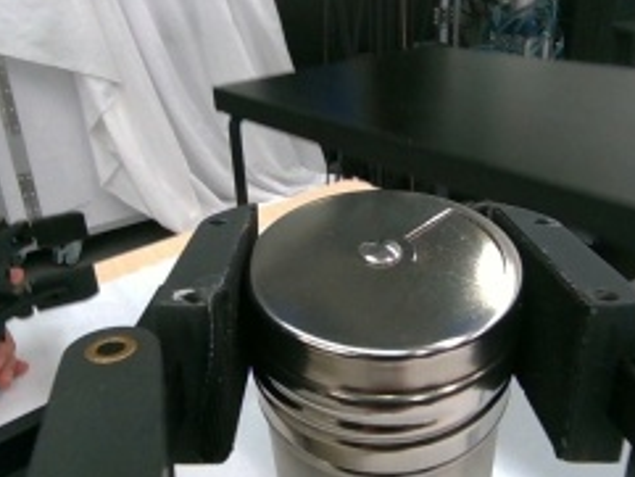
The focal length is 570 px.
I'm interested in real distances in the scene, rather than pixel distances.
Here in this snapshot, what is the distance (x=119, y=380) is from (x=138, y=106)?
1.822m

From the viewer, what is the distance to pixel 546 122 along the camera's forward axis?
25.4cm

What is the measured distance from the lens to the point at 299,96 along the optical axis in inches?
12.70

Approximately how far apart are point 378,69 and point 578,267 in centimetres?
32.1

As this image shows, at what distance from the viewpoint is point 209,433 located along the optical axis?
0.077 metres

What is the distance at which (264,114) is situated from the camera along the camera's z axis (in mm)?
316

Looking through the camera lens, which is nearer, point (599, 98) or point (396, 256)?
point (396, 256)

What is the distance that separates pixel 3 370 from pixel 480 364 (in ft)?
1.473

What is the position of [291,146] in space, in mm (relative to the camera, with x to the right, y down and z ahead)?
(-94, -332, 2048)

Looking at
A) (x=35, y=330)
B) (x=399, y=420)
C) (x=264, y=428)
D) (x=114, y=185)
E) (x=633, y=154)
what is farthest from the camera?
(x=114, y=185)

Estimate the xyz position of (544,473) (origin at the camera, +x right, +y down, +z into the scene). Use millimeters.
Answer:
(136, 141, 347)

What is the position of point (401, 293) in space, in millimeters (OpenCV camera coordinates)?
(11, 7, 78)

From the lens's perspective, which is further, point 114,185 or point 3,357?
point 114,185

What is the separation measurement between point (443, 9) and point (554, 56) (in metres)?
0.509

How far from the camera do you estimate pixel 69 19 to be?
158.2 centimetres

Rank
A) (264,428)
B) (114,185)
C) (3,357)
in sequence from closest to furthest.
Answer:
(264,428), (3,357), (114,185)

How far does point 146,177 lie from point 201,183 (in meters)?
0.213

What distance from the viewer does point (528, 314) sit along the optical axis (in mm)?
86

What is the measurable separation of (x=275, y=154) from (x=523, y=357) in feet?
6.460

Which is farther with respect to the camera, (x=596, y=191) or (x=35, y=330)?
(x=35, y=330)

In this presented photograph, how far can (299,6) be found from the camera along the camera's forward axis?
200.6cm

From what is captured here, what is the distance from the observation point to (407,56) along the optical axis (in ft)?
1.354

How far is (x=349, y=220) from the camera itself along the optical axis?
97mm
